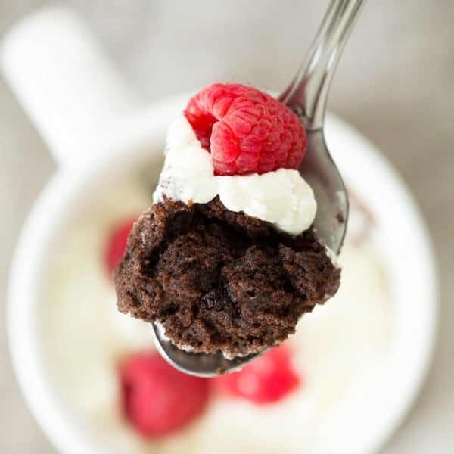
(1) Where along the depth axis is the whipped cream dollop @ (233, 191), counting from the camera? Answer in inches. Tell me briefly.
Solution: The estimated depth of the whipped cream dollop @ (233, 191) from the camera is 5.8 inches.
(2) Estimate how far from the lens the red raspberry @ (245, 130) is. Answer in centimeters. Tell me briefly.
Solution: Looking through the camera, the red raspberry @ (245, 130) is about 14.7 centimeters away.
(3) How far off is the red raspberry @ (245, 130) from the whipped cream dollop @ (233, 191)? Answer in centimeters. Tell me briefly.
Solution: The whipped cream dollop @ (233, 191) and the red raspberry @ (245, 130) are 1.1 centimeters apart.
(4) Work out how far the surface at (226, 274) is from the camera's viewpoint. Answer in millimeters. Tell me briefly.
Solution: In camera coordinates, the surface at (226, 274) has a depth of 152 millimeters.
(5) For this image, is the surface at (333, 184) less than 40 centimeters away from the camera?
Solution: yes
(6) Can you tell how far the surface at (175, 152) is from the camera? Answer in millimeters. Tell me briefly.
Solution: In this image, the depth of the surface at (175, 152) is roughly 151 millimeters.
